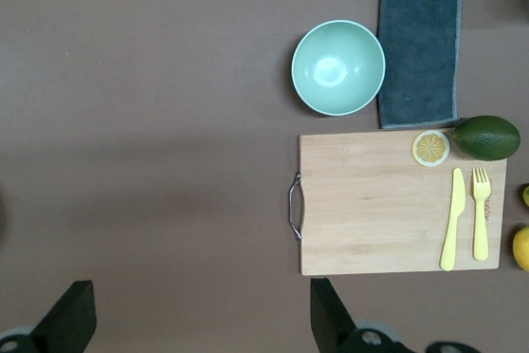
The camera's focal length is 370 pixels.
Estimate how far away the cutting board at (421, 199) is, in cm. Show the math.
Actual span ≈ 32.1 cm
Endpoints: (304, 204), (502, 197)
Span in pixels = √((502 - 304)² + (204 - 197)²) = 198 px
Distance = focal length × actual span / span in pixels = 370 × 32.1 / 198 = 60.0 cm
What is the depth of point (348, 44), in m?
0.543
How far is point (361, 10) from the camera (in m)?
0.556
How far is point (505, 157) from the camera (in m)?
0.532
